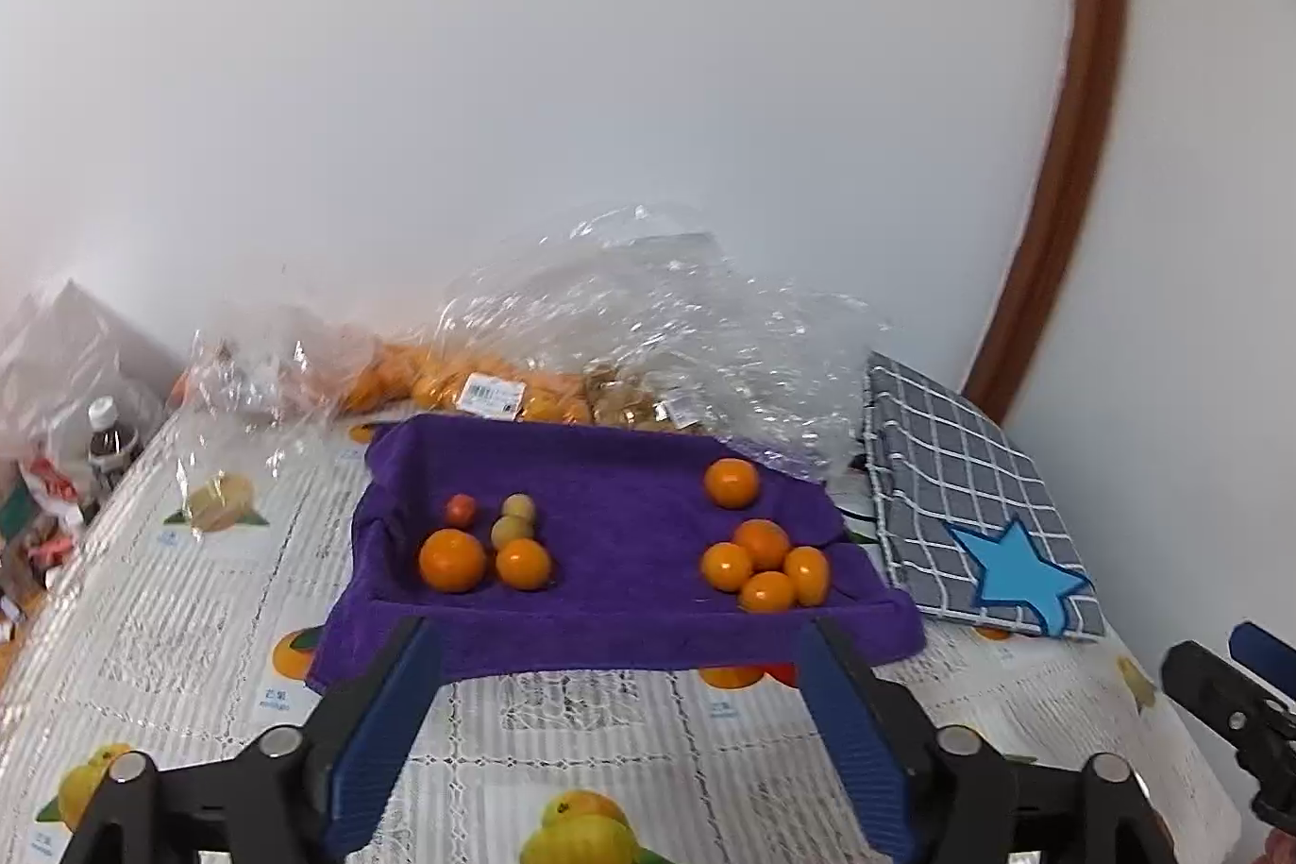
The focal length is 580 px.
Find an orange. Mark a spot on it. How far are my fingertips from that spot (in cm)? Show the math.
Where the fingertips would meet: pixel (618, 621), depth ≈ 13.1 cm
Orange: pixel (452, 564), depth ≈ 33.1 cm
Ahead = object depth - fingertip depth = 33.1 - 13.1 = 20.0 cm
Right of the fingertips ≈ -9.9 cm
Down from the fingertips ≈ 2.1 cm
Distance = √(ahead² + right² + down²) = √(20.0² + (-9.9)² + 2.1²) = 22.4 cm
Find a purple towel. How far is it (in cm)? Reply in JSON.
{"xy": [626, 525], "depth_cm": 43.0}
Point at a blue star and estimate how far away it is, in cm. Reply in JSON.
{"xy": [1014, 572], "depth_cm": 42.3}
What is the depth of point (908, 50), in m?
0.449
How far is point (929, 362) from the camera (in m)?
0.701
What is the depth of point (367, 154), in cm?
46.2
